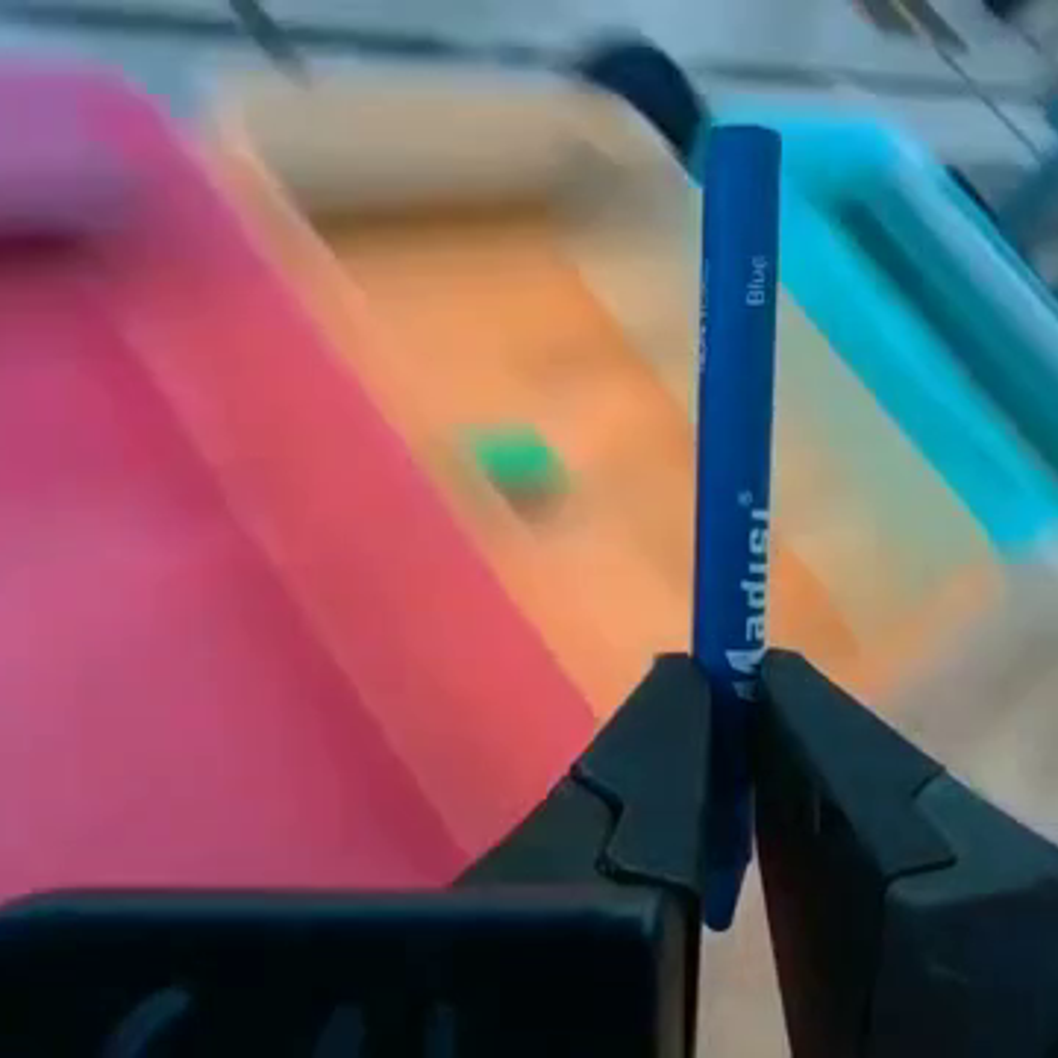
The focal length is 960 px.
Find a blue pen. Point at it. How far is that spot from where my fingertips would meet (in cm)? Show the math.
Where the fingertips would meet: at (735, 705), depth ~ 11.0 cm
Blue pen: at (742, 145), depth ~ 9.2 cm
Ahead = object depth - fingertip depth = 9.2 - 11.0 = -1.8 cm
Right of the fingertips ~ -0.1 cm
Down from the fingertips ~ -5.7 cm
Straight-line distance = sqrt(ahead**2 + right**2 + down**2) = sqrt((-1.8)**2 + (-0.1)**2 + (-5.7)**2) = 6.0 cm
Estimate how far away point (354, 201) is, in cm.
34.2
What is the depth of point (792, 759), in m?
0.080
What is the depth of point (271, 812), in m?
0.233
